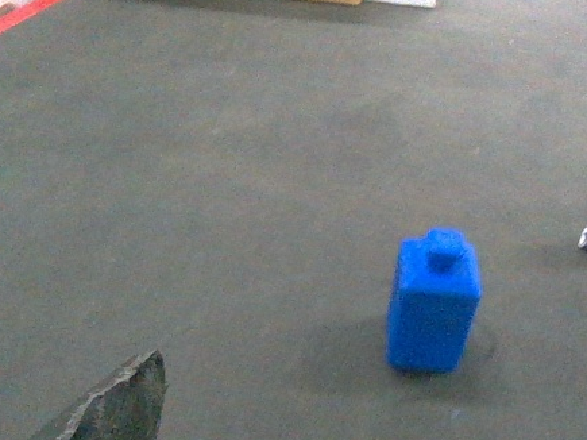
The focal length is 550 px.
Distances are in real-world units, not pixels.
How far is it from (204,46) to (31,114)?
28.6 cm

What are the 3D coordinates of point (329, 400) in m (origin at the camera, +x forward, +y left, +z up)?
(0.322, -0.022, -0.109)

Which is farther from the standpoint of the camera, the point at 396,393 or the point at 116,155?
the point at 116,155

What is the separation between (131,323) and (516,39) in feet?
2.762

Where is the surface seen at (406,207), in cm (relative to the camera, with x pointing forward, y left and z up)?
(49.4, -10.3, 1.1)

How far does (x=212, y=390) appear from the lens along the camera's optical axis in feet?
1.078

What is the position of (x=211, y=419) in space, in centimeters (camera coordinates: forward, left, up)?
(31.2, 4.7, -11.5)

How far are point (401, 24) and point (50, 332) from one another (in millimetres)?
806

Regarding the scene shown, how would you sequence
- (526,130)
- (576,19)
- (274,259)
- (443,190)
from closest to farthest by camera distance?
(274,259)
(443,190)
(526,130)
(576,19)

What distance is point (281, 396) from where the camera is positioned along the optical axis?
32.4 centimetres

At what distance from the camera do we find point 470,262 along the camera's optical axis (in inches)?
12.22

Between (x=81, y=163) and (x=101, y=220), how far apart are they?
0.101m

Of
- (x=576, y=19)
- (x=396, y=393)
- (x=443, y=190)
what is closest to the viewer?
(x=396, y=393)

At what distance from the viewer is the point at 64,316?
37.8 centimetres

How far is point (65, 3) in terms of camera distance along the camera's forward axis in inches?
38.22

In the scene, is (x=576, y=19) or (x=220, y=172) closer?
(x=220, y=172)

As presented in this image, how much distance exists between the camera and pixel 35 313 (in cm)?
38.0

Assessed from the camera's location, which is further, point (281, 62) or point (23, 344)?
point (281, 62)

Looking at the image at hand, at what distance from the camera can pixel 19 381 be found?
33.4 centimetres

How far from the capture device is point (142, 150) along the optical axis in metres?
0.570

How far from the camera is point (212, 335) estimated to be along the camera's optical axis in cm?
36.5

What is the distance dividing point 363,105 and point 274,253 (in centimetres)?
31.2

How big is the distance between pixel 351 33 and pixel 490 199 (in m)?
0.505
